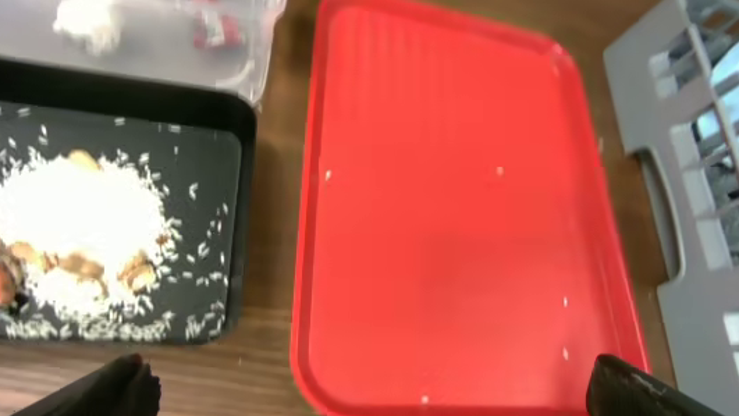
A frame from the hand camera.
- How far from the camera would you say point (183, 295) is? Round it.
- ~30 cm
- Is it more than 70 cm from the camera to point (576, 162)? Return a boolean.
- False
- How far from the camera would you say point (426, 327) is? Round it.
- ~34 cm
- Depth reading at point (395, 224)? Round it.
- ~37 cm
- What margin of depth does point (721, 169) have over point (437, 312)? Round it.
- ~6 cm
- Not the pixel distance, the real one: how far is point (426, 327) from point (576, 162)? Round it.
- ~25 cm
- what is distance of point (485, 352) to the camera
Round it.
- ~35 cm
